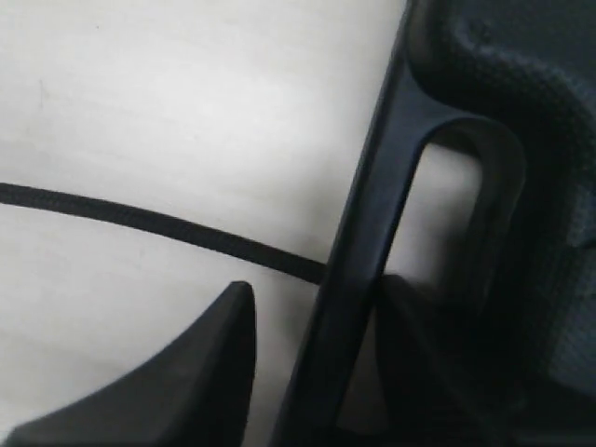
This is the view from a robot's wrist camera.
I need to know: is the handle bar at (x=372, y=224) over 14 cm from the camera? No
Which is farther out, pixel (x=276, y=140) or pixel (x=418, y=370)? Pixel (x=276, y=140)
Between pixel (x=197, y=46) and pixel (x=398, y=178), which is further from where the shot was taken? Pixel (x=197, y=46)
